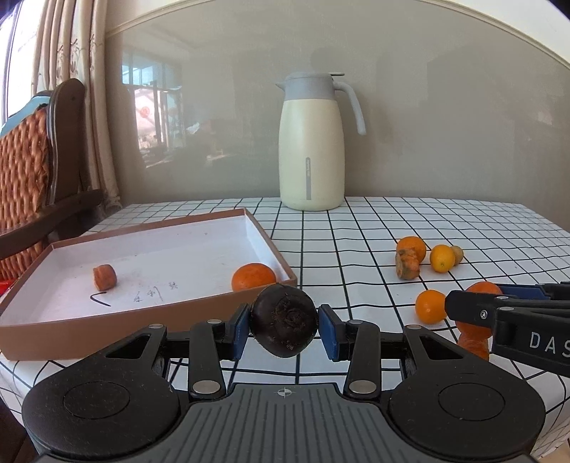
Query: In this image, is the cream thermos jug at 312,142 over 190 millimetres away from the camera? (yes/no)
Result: yes
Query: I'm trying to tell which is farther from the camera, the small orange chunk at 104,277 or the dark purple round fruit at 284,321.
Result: It would be the small orange chunk.
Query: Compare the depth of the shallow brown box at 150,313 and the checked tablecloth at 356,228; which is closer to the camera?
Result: The shallow brown box is in front.
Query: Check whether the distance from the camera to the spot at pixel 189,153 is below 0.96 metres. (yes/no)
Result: yes
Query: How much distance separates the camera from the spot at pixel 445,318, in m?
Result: About 0.210 metres.
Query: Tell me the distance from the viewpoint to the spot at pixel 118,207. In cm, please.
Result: Close to 66.0 centimetres.
